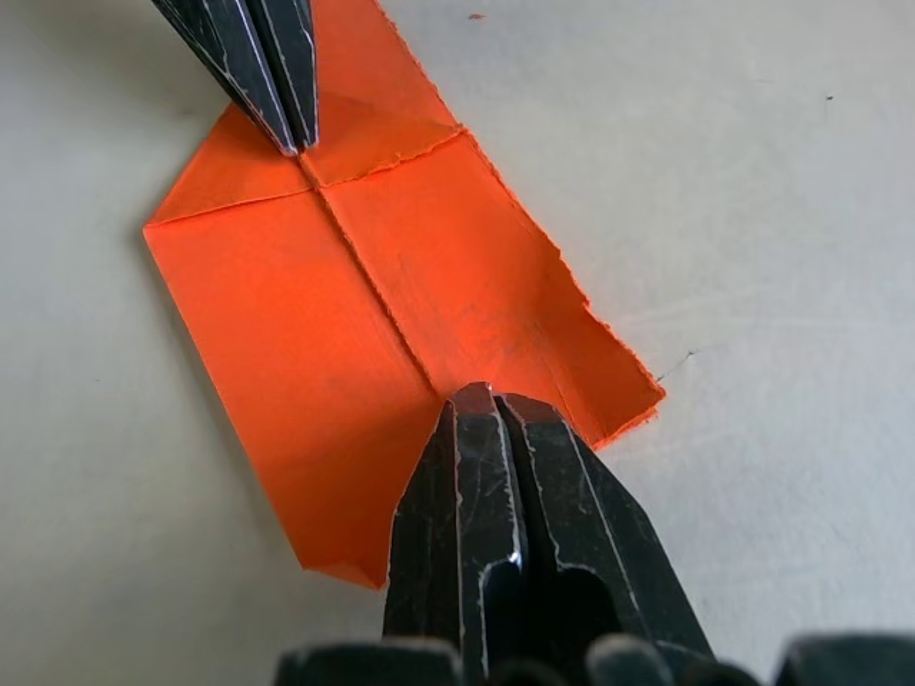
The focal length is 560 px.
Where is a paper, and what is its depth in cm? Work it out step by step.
Location: (363, 277)
Opposite edges: (221, 399), (507, 189)
Span in pixels = sqrt((507 - 221)^2 + (399 - 189)^2) = 355 px
True span: about 7.5 cm
Depth = focal length * true span / span in pixels = 560 * 7.5 / 355 = 11.8 cm
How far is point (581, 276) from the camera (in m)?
0.119
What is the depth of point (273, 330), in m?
0.109
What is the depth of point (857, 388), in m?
0.118
